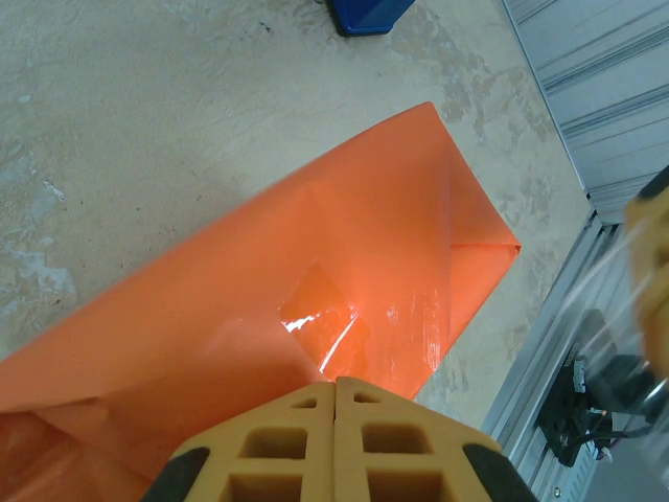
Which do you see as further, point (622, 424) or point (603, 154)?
point (603, 154)

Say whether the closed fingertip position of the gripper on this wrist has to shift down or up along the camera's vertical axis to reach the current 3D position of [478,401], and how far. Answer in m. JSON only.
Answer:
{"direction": "down", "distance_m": 0.104}

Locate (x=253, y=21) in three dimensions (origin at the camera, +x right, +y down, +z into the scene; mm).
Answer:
(-54, -160, 285)

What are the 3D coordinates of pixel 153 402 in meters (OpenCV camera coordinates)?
(-0.031, 0.027, 0.071)

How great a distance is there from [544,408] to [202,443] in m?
0.459

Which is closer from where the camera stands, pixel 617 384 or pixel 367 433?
pixel 367 433

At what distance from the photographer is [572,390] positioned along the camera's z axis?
451mm

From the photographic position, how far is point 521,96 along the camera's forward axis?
50.6cm

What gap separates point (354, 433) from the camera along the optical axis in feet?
0.221

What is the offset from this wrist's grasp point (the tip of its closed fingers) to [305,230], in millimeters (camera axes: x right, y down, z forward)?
(-7, -38, 3)

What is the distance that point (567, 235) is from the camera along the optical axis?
524mm

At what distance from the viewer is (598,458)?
0.478 metres

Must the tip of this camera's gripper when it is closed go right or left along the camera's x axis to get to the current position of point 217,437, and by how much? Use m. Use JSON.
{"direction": "left", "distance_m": 0.019}

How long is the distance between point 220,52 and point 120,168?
0.106m

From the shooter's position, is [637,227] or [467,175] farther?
[467,175]

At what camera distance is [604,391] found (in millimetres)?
431

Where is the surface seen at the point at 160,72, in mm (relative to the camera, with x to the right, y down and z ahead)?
(-101, -104, 240)

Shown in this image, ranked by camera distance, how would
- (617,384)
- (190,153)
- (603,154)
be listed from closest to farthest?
(190,153), (617,384), (603,154)

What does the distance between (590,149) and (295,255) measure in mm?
690

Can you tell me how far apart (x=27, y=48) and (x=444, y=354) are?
0.792 ft

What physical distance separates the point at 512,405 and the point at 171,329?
410 millimetres

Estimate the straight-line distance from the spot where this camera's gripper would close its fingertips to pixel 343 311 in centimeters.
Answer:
2.0

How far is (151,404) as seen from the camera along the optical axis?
0.233 feet

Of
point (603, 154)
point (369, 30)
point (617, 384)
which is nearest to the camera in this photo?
point (369, 30)

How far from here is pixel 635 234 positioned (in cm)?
8.9

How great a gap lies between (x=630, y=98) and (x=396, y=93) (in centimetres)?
41.9

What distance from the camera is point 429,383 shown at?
33.4 cm
